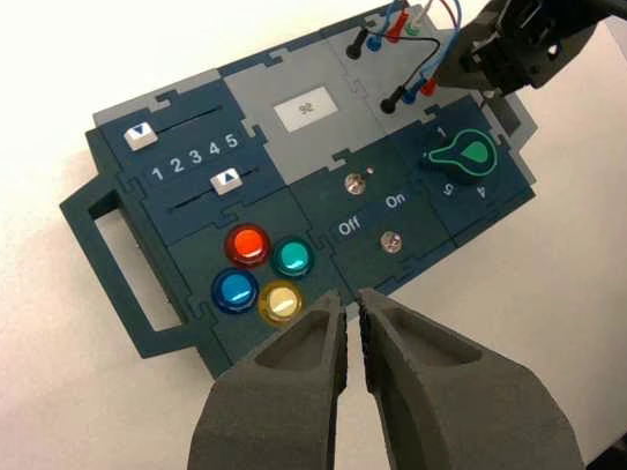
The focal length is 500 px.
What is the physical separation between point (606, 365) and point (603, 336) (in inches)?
1.17

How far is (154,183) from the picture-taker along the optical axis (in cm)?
35.3

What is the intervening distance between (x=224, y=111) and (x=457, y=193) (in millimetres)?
202

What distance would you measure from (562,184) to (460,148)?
0.747ft

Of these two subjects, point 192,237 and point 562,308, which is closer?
point 192,237

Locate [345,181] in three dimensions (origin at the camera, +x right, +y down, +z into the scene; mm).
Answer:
(26, -42, 394)

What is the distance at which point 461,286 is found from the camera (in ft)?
1.627

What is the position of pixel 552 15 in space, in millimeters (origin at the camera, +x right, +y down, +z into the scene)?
(151, -139, 309)

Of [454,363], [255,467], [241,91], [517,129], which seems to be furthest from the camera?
[517,129]

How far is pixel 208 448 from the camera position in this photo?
70mm

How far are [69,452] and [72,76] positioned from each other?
0.288m

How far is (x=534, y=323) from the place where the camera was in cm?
50.9

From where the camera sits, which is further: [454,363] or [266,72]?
[266,72]

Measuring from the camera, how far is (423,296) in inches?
18.86

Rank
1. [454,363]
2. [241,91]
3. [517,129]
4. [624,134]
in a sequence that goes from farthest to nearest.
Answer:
1. [624,134]
2. [517,129]
3. [241,91]
4. [454,363]

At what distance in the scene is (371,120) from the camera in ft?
1.362

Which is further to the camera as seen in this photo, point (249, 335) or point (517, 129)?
point (517, 129)

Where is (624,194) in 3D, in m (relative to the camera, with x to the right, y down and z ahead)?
(0.371, -0.049, 0.589)

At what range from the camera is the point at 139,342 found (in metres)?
0.327

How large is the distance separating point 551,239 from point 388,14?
0.296m

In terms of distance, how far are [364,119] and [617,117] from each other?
40.1 cm

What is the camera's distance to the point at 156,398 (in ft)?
1.215

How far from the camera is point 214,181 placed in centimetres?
36.2
